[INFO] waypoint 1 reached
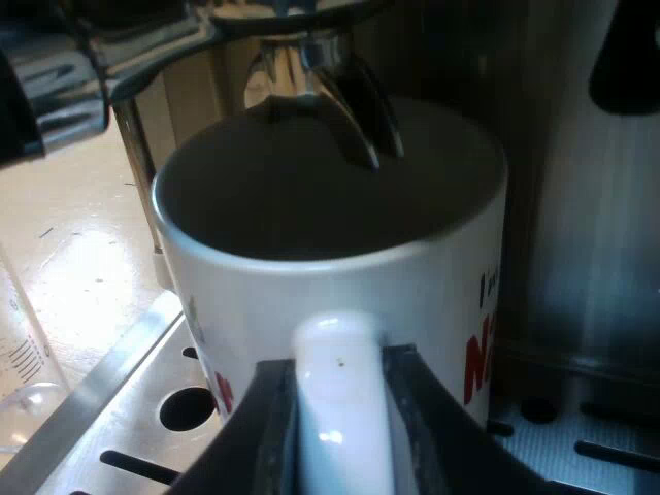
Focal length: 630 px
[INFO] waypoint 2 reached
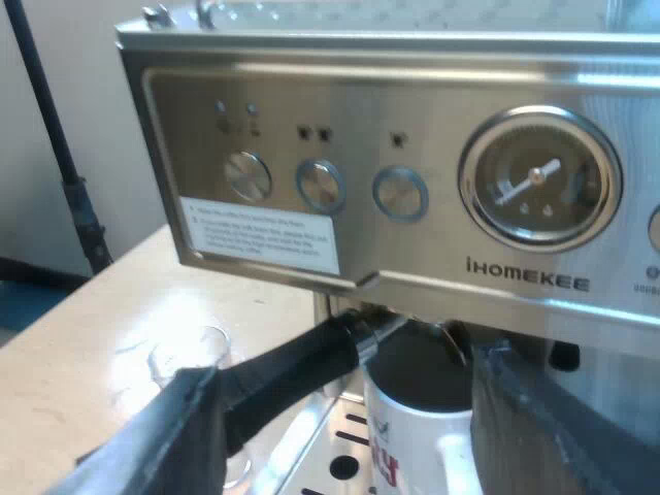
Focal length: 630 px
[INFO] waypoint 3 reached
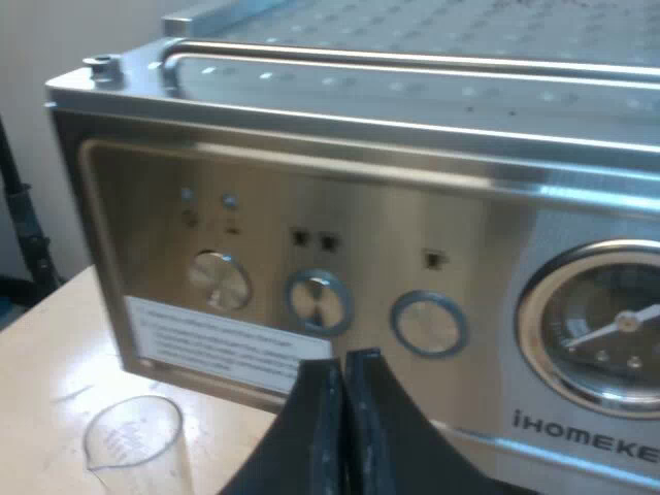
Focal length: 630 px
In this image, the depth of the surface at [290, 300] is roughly 0.168 metres.
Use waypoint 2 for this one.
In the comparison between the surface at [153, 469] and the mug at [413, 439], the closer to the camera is the surface at [153, 469].
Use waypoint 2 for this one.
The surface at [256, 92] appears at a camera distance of 0.213 metres.
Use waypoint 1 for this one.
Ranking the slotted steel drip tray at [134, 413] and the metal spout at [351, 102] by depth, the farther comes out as the slotted steel drip tray.
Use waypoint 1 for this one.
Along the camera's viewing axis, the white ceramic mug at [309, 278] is 0.111 metres out.
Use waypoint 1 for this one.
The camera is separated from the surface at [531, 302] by 0.197 metres.
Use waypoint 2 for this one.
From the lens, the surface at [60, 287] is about 1.806 metres away.
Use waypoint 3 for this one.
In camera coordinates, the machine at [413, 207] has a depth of 0.140 metres.
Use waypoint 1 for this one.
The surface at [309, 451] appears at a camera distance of 0.096 metres.
